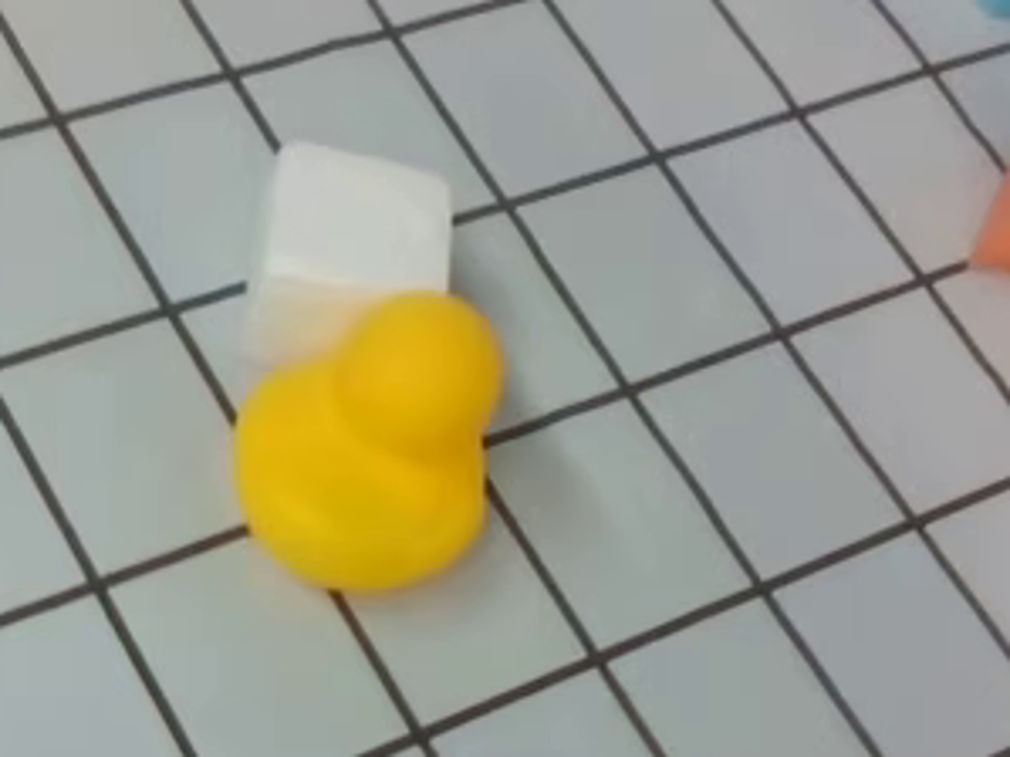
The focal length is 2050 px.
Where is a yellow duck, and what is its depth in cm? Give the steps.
Pixel: (359, 444)
Endpoints: (369, 312), (369, 589)
Span in the image = 589 - 312 = 277 px
Physical span ~ 4.7 cm
Distance from the camera = focal length * physical span / span in the image = 2050 * 4.7 / 277 = 34.8 cm
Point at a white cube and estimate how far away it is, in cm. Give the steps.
Pixel: (352, 224)
Endpoints: (259, 249), (448, 284)
Span in the image = sqrt((448 - 259)**2 + (284 - 249)**2) = 192 px
Physical span ~ 3.4 cm
Distance from the camera = focal length * physical span / span in the image = 2050 * 3.4 / 192 = 36.3 cm
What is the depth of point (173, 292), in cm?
38.3
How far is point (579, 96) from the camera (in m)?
0.431
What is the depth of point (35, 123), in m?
0.396
